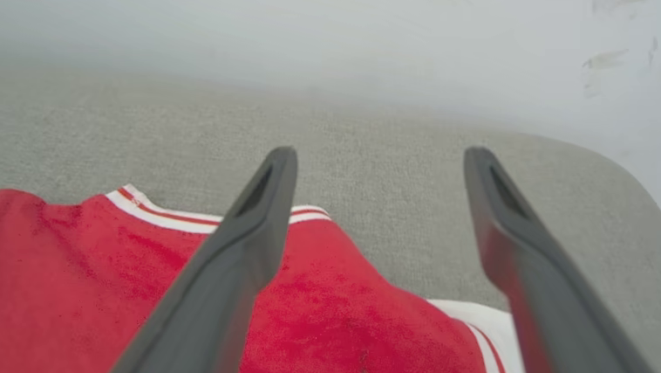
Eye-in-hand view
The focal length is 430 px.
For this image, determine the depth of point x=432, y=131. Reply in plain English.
Maybe 39.0 cm.
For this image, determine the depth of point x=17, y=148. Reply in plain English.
Maybe 31.1 cm.
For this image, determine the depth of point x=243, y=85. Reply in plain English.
Maybe 55.4 cm.
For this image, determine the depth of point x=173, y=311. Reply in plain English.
Maybe 7.1 cm.
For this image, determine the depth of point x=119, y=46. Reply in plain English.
Maybe 52.9 cm.
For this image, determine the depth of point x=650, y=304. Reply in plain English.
Maybe 28.7 cm.
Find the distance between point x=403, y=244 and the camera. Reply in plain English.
Close to 29.1 cm.
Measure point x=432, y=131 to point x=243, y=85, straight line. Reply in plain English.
Roughly 27.7 cm in a straight line.
